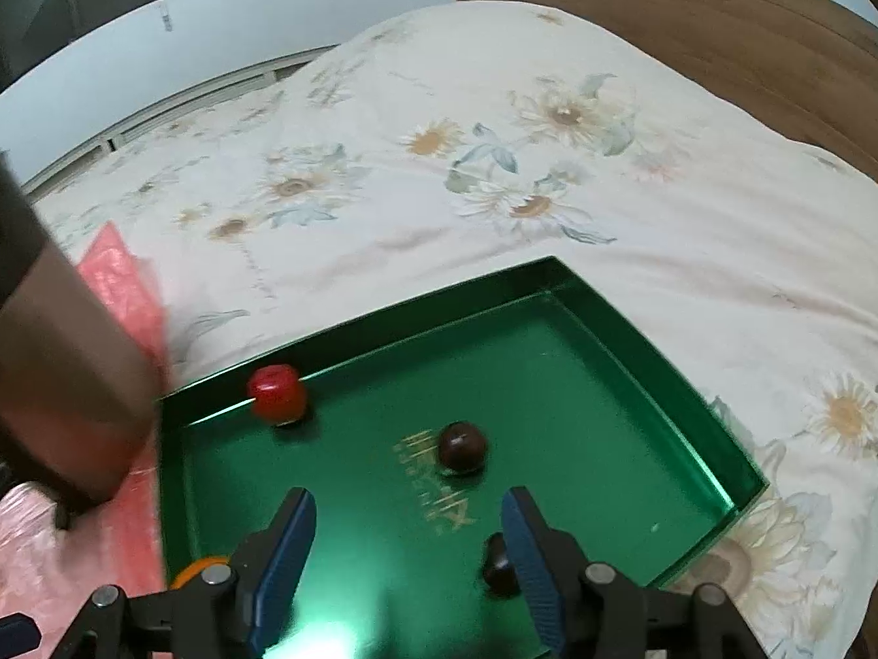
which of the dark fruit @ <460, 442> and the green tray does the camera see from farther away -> dark fruit
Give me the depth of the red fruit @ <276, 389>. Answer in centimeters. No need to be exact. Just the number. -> 22
